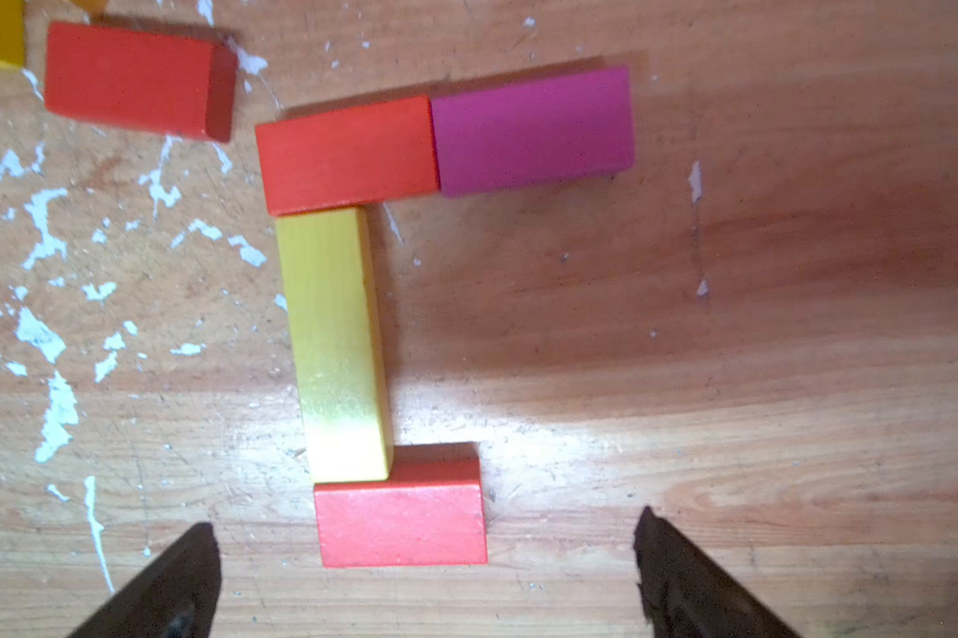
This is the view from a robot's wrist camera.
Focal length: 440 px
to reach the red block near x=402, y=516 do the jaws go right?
No
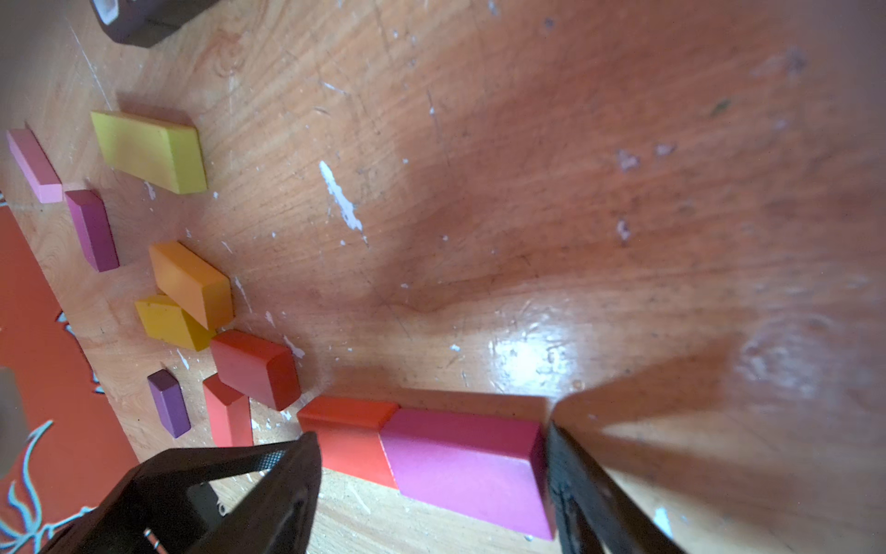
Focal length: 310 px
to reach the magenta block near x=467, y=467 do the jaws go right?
Yes
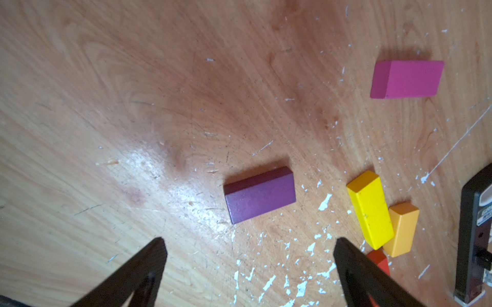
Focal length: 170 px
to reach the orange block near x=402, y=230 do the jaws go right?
Yes
